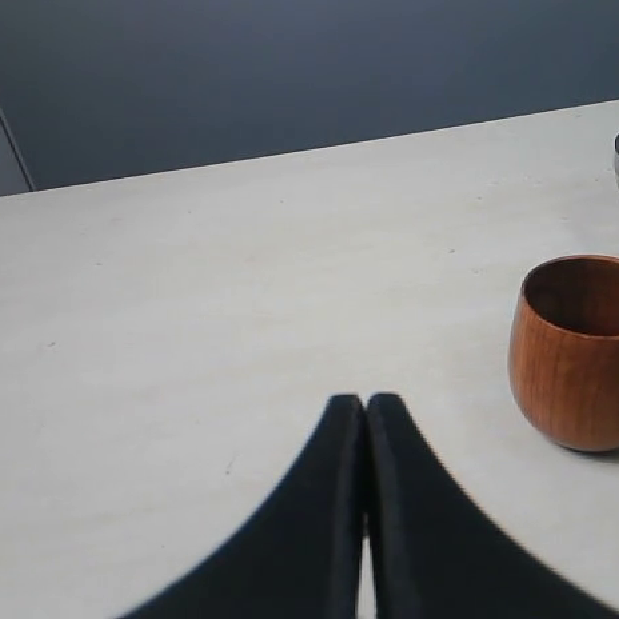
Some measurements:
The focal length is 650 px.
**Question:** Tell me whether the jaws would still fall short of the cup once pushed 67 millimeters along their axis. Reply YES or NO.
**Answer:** YES

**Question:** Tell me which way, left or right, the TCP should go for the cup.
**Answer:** right

